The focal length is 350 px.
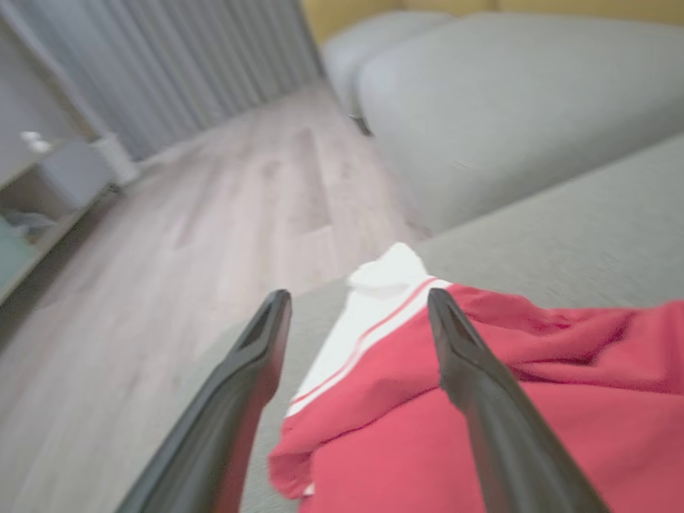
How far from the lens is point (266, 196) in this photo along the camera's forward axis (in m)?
1.615

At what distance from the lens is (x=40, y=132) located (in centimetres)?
244.1

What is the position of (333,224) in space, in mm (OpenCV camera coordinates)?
(-29, -112, 1218)

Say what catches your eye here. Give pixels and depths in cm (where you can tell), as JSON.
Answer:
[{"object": "garment", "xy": [542, 400]}, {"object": "wooden floor", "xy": [172, 235], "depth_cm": 169.9}]

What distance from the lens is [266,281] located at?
1.109 metres

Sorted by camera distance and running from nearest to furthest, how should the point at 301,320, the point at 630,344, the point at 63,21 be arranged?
the point at 630,344
the point at 301,320
the point at 63,21

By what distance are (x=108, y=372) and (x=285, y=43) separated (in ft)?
9.727

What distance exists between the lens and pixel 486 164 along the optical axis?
0.525 metres

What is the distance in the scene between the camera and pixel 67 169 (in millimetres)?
2119

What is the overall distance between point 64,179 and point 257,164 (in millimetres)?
1151

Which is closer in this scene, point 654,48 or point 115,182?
point 654,48

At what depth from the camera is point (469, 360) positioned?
0.249 feet

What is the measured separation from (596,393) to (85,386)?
133.3 centimetres

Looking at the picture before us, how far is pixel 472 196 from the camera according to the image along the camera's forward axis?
0.541m

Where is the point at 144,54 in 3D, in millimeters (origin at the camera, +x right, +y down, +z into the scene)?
(-1641, -1688, 2983)

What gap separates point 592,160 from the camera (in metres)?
0.489

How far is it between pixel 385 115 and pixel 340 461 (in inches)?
36.86

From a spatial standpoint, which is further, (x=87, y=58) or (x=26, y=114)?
(x=87, y=58)
